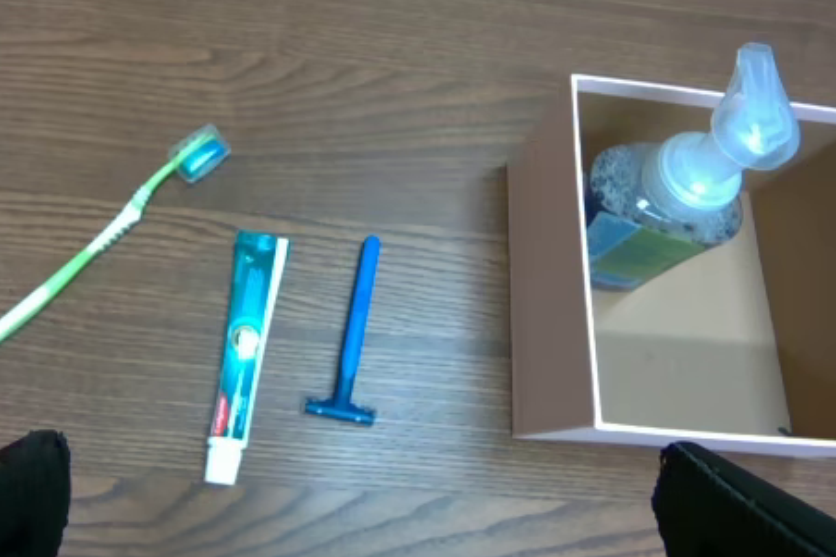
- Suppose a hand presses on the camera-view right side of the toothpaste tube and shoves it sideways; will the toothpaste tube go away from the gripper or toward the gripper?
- away from the gripper
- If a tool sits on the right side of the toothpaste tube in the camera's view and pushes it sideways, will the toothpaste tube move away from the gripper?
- yes
